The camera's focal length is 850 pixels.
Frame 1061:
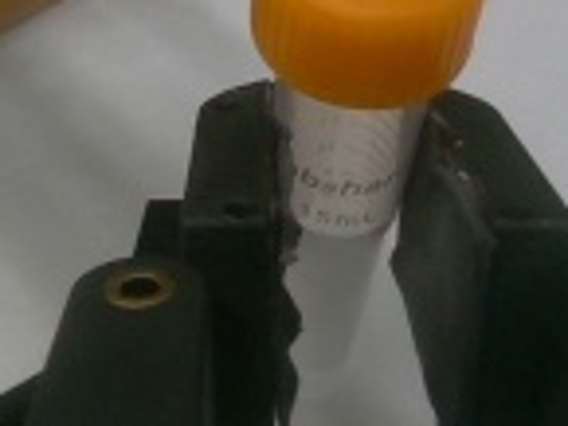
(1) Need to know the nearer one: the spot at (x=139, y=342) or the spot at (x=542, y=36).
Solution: The spot at (x=139, y=342).
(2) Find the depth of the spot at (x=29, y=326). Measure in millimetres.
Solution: 228mm.
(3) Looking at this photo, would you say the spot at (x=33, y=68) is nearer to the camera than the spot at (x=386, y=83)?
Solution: No.
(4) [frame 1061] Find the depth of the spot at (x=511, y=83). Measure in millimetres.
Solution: 290mm.
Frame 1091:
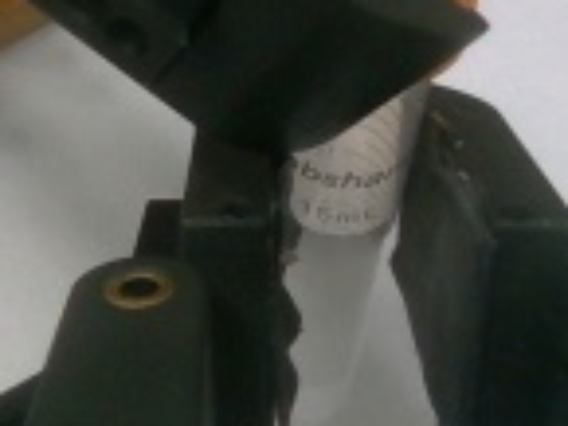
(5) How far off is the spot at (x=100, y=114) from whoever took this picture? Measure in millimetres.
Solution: 263mm.
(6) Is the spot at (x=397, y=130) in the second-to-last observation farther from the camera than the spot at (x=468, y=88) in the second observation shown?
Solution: No.
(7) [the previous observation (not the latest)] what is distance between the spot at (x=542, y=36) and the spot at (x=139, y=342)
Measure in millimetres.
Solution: 271mm.
